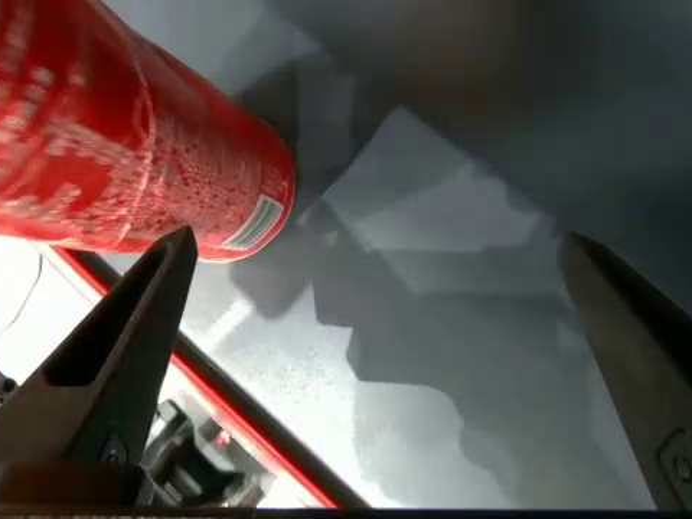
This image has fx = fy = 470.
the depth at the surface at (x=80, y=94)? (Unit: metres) 0.083m
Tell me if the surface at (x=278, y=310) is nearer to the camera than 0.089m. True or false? false
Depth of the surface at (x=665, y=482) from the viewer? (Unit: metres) 0.084m
